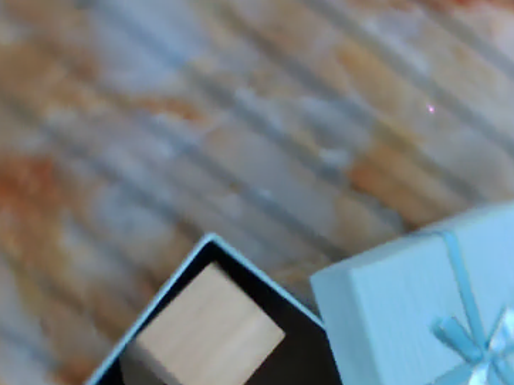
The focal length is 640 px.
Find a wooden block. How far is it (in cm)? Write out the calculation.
Location: (206, 344)
Edge pixels: (169, 305), (246, 379)
Apparent size = sqrt((246 - 169)^2 + (379 - 305)^2) = 107 px
True size: about 5.8 cm
Distance from the camera = focal length * true size / apparent size = 640 * 5.8 / 107 = 34.7 cm
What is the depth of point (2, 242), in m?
0.403
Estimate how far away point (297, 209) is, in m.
0.408
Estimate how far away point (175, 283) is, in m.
0.349
